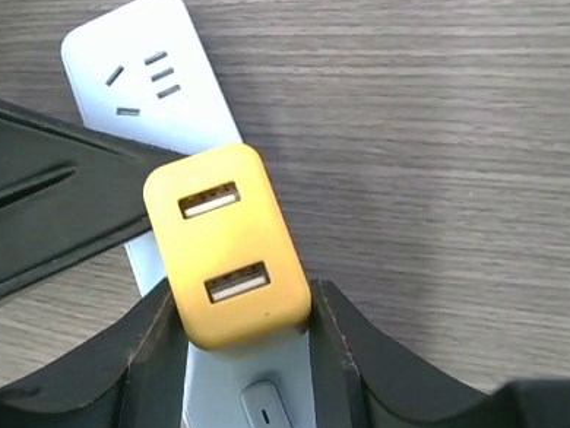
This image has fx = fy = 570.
If a portrait-mode effect kept the foreground crisp and blurred the background, which of the pale blue power strip @ <139, 72> or the yellow plug @ <237, 282> would end up blurrier?
=> The pale blue power strip.
Comparing closeness to the camera, which of these claims is a mistake: the yellow plug @ <237, 282> is nearer or the pale blue power strip @ <139, 72> is nearer?
=> The pale blue power strip is nearer.
